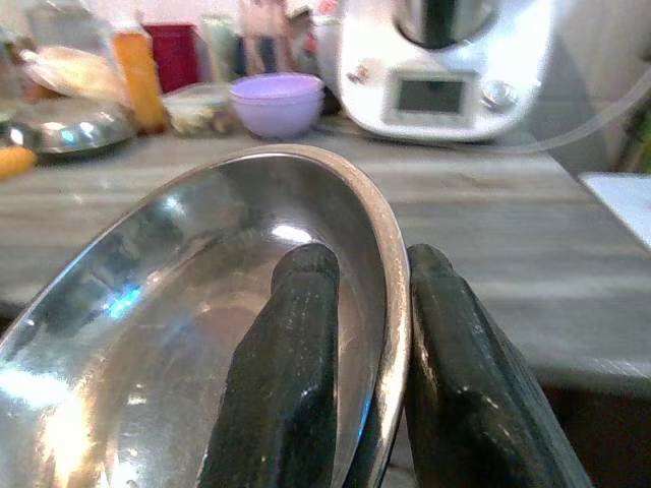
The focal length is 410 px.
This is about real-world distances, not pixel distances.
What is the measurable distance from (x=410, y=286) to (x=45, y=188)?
1.731 feet

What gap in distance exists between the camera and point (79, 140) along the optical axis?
0.551m

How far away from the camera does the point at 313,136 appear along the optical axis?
627 millimetres

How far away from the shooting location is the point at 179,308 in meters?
0.175

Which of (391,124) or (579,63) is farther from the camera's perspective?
(579,63)

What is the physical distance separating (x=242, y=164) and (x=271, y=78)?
54.8cm

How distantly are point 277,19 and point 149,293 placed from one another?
0.615 meters

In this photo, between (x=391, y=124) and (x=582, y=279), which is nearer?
(x=582, y=279)

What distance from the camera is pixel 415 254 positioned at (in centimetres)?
9.4

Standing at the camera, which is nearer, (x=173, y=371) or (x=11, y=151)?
(x=173, y=371)

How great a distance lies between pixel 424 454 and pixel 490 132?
20.84 inches

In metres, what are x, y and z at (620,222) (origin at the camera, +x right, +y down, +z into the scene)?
(0.279, -0.016, 0.390)

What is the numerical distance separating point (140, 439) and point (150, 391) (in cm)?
1.8

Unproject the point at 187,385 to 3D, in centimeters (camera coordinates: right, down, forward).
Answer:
(-5.1, 5.4, 15.1)

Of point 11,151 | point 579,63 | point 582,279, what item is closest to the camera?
point 582,279

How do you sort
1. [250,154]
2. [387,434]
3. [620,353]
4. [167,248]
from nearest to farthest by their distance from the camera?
[387,434] → [250,154] → [167,248] → [620,353]

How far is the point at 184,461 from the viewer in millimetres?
130

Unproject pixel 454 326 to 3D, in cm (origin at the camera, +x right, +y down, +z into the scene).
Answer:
(2.1, 1.4, 6.8)

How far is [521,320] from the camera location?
0.257 metres

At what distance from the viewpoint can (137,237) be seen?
0.581ft

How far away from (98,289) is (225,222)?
0.061 meters

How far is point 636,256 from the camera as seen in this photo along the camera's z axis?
320 millimetres

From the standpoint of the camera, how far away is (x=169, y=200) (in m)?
0.173
